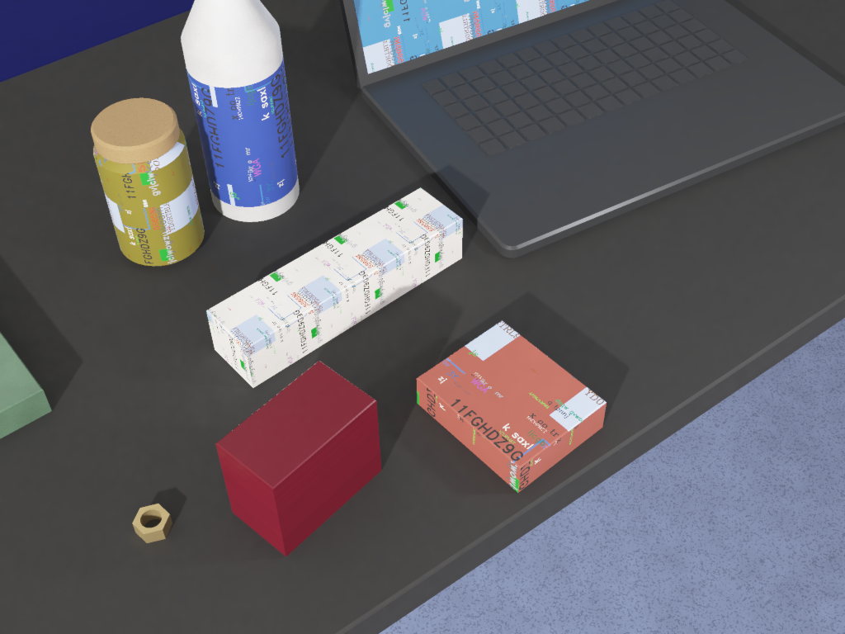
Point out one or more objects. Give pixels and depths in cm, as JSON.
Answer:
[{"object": "box", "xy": [510, 404], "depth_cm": 71.3}, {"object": "nut", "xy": [148, 516], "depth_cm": 68.7}]

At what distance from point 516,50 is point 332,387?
1.492 ft

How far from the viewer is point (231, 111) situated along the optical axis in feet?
2.619

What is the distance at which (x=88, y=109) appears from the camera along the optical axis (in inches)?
38.41

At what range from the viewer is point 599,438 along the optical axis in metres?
0.728

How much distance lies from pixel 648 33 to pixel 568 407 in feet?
1.476

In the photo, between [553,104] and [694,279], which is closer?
[694,279]

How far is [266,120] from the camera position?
2.668ft

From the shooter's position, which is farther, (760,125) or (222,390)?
(760,125)

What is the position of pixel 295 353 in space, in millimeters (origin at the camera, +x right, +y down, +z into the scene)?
(-86, 25, 770)

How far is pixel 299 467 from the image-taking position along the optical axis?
632mm

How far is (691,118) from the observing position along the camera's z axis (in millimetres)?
934

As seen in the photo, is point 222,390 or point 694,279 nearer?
point 222,390

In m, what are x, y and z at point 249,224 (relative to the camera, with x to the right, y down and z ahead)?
(-0.132, -0.070, 0.872)

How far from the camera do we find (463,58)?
3.274 ft

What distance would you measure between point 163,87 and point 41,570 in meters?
0.478

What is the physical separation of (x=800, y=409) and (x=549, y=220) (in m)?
1.175

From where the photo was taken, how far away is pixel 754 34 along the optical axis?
1.016m
